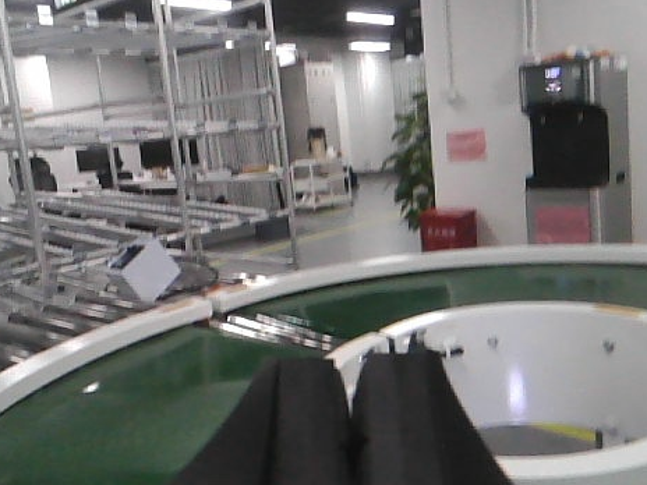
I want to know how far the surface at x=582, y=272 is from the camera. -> 164.7 cm
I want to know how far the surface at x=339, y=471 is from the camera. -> 9.2 cm
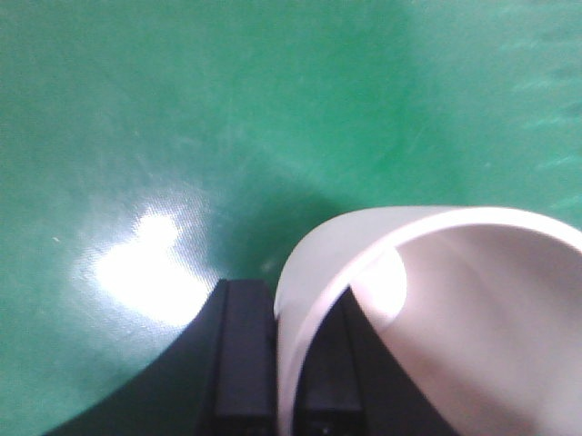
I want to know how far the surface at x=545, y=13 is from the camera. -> 23.7 cm
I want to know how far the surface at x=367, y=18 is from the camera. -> 22.7 cm
